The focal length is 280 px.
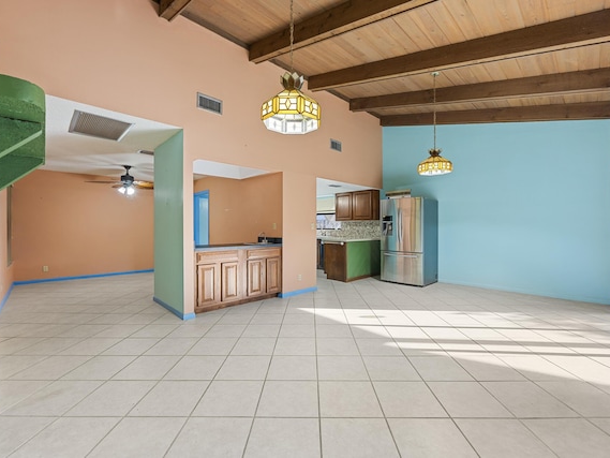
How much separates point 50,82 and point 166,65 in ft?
3.85

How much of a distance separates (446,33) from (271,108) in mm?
2793

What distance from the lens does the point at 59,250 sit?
6276mm

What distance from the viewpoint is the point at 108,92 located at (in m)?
2.94

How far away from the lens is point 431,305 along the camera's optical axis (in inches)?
172

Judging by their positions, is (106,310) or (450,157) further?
(450,157)

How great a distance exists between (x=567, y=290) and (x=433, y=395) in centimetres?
443

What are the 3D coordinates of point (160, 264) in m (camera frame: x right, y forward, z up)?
(-2.15, 4.28, -0.53)

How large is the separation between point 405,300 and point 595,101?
4.46 m

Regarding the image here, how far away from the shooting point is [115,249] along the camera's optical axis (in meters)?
7.01

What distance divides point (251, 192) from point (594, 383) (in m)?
5.07

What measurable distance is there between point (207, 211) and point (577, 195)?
25.4ft

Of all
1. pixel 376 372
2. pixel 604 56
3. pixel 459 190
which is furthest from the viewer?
pixel 459 190

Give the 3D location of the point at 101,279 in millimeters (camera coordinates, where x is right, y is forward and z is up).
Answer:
(-4574, 6481, -1136)

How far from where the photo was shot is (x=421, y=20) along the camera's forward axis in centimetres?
324

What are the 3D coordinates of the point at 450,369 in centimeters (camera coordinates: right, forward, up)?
(124, 240, -119)

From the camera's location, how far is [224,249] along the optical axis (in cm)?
413

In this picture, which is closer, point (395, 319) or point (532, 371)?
point (532, 371)

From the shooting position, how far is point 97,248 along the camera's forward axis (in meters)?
6.76

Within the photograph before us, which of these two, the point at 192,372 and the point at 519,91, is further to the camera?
the point at 519,91

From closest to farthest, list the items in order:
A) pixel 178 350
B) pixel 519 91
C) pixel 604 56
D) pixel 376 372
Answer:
pixel 376 372, pixel 178 350, pixel 604 56, pixel 519 91

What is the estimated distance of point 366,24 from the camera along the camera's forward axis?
3056mm

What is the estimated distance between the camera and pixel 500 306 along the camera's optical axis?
4.33 meters
